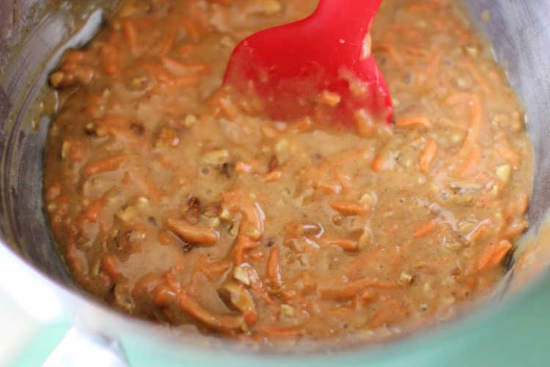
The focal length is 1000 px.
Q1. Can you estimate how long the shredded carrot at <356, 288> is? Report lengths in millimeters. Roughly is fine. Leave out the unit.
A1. 28

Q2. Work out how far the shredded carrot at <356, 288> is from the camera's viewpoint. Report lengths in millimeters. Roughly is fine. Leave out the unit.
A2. 363

